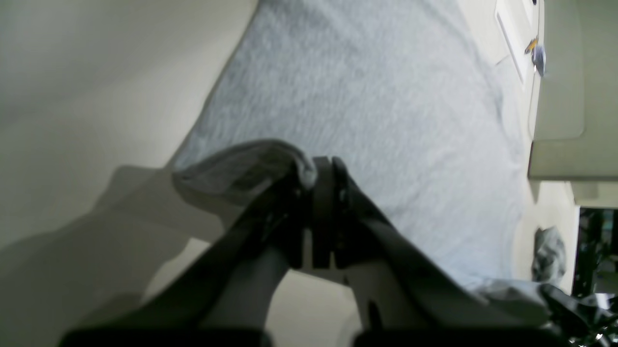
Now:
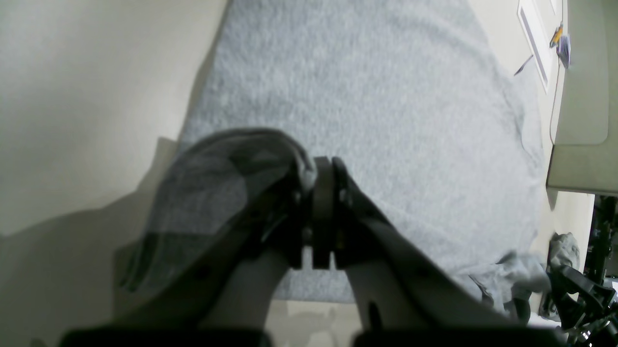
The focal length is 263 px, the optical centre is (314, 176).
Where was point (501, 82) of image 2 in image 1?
[482, 65]
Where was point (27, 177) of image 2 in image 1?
[148, 19]
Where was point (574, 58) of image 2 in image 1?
[549, 67]
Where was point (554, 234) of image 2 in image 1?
[539, 228]
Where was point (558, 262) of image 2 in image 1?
[544, 254]
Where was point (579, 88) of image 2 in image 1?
[553, 92]
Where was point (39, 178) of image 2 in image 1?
[155, 22]
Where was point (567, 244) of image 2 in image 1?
[552, 236]
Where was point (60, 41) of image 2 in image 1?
out of view
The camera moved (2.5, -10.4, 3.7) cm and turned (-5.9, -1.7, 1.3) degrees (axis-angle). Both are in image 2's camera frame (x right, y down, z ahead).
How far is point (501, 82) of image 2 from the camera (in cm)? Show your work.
In image 1: (482, 65)
Lens distortion: small
With the camera's turn undone = (482, 65) rotated by (5.9, 1.7, -1.3) degrees = (499, 25)
Shift in y = 25 − 82 = -57 px
Pixels from centre = 25 − 176 = -151 px
Depth = (focal length × move down − pixels from centre × move ahead) ÷ shift = (263 × (-10.4) − (-151) × 3.7) ÷ (-57) = (-2735.2 − (-558.7)) ÷ (-57) = -2176.5 ÷ (-57) = 38.2 cm
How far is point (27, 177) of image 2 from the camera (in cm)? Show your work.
In image 1: (148, 19)
Lens distortion: too large to triangulate
Estimated depth ≈ 10.7 cm
